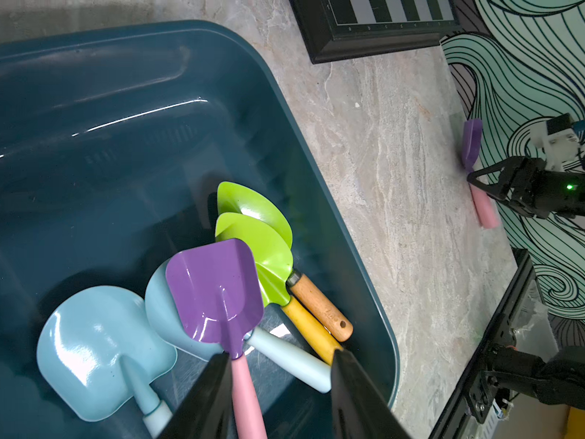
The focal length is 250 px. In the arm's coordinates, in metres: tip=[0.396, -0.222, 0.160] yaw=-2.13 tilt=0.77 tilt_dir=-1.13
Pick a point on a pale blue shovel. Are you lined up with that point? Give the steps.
Pale blue shovel: pixel (102, 354)
Going straight down, the gripper lands at: (212, 309)
Gap right in the picture ≈ -0.075 m
Gap up in the picture ≈ -0.027 m
Picture right, in the arm's axes = (cos(yaw), sin(yaw)) = (cos(-2.13), sin(-2.13)) = (-0.531, -0.848)
Picture up, in the arm's axes = (-sin(yaw), cos(yaw)) = (0.848, -0.531)
Move = gap right * picture right + gap up * picture up = -0.075 * (-0.531, -0.848) + (-0.027) * (0.848, -0.531) = (0.017, 0.078) m
Goal = tip + move = (0.396, -0.222) + (0.017, 0.078) = (0.413, -0.144) m
Length of the move = sqrt(0.017^2 + 0.078^2) = 0.080 m
Lined up (within 0.02 m)? 0.080 >= 0.02, so no
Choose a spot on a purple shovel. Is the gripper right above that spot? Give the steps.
Purple shovel: pixel (210, 273)
Going straight down, the gripper lands at: (212, 309)
Gap right in the picture ≈ -0.006 m
Gap up in the picture ≈ 0.028 m
Picture right, in the arm's axes = (cos(yaw), sin(yaw)) = (cos(-2.13), sin(-2.13)) = (-0.531, -0.848)
Picture up, in the arm's axes = (-sin(yaw), cos(yaw)) = (0.848, -0.531)
Move = gap right * picture right + gap up * picture up = -0.006 * (-0.531, -0.848) + 0.028 * (0.848, -0.531) = (0.027, -0.010) m
Goal = tip + move = (0.396, -0.222) + (0.027, -0.010) = (0.423, -0.232) m
Length of the move = sqrt(0.027^2 + (-0.010)^2) = 0.029 m
Lined up (within 0.02 m)? 0.029 >= 0.02, so no
